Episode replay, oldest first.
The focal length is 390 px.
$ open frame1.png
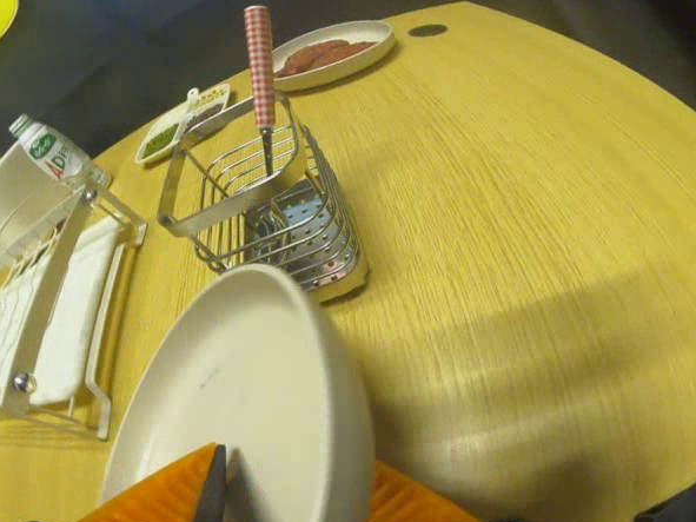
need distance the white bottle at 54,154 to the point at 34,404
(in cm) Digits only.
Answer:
39.0
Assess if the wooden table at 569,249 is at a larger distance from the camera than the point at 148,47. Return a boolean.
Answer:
False
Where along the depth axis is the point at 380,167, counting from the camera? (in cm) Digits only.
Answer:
28.1
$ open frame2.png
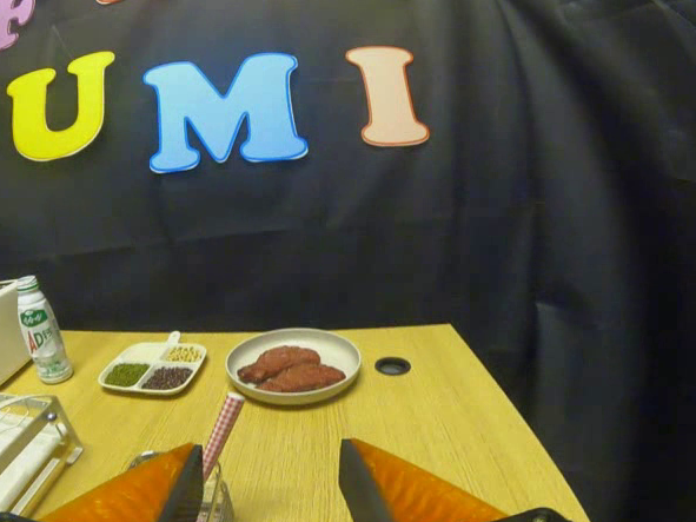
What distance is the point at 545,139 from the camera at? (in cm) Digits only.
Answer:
79.7
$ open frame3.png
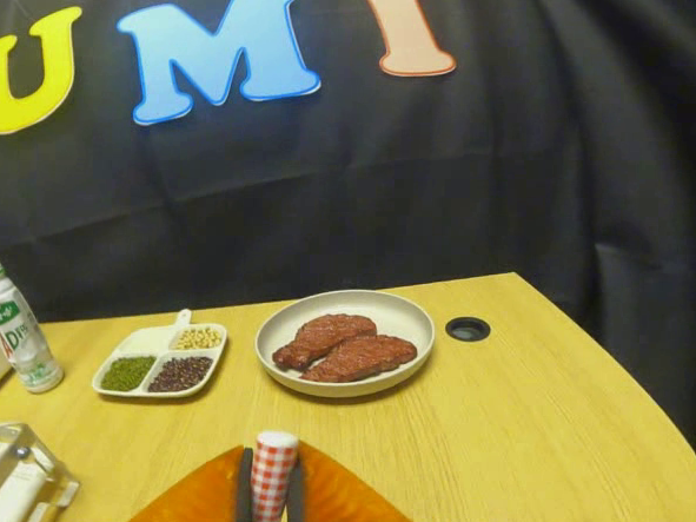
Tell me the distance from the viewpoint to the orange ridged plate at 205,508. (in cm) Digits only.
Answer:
7.9
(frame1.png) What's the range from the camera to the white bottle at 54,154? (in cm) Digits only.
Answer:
40.5
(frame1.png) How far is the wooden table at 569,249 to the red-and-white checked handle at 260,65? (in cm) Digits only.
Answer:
19.9
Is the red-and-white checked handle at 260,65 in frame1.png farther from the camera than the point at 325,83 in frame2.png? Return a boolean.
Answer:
False
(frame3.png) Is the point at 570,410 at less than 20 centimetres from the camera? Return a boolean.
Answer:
False
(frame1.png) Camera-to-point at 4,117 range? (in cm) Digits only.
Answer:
54.8
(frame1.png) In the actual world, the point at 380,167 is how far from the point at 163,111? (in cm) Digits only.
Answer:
66.0
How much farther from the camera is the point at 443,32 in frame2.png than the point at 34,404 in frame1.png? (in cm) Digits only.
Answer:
56.9
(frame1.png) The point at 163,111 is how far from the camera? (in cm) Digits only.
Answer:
70.6
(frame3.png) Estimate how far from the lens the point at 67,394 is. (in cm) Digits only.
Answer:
35.3
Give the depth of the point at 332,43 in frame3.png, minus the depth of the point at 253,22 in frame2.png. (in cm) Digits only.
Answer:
-11.0
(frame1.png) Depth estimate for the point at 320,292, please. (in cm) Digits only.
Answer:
20.7
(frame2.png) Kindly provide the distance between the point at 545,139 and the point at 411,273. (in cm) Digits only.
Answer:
51.1
